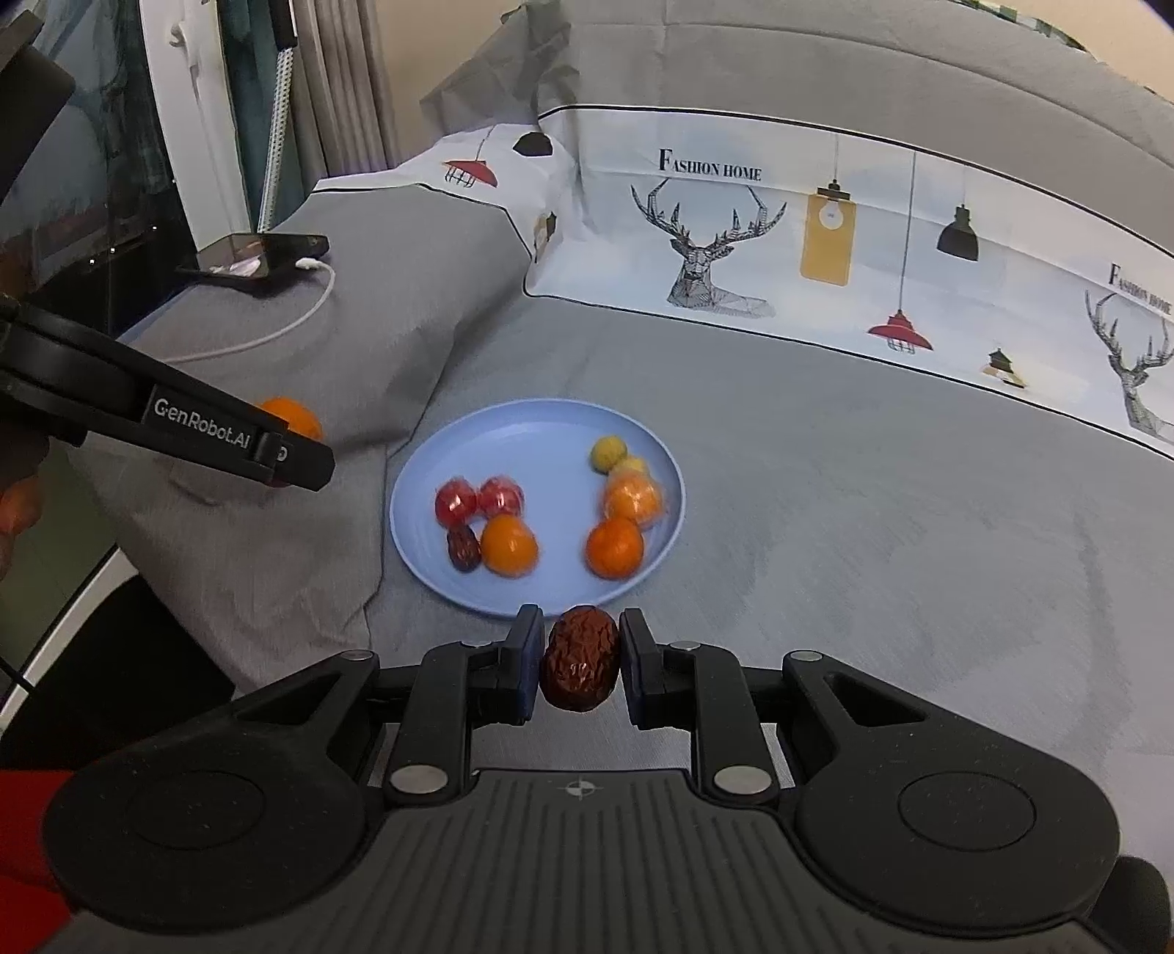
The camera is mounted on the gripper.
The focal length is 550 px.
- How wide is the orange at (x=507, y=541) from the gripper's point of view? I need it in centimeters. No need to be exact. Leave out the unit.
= 4
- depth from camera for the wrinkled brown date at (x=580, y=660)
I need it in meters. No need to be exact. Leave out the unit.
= 0.12
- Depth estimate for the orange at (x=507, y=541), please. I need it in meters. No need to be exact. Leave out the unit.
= 0.33
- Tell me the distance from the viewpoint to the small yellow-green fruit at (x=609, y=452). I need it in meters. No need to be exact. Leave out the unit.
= 0.40
